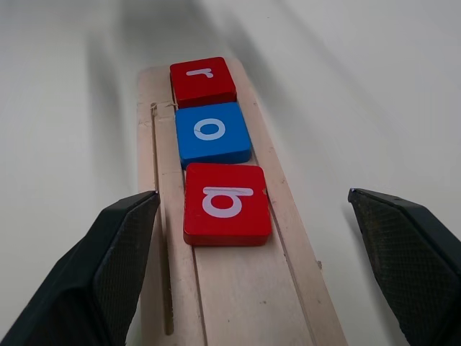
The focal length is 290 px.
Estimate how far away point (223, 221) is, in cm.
9.4
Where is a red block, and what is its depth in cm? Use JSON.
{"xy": [202, 82], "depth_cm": 13.5}
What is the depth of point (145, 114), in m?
0.137
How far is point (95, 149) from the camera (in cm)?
14.0
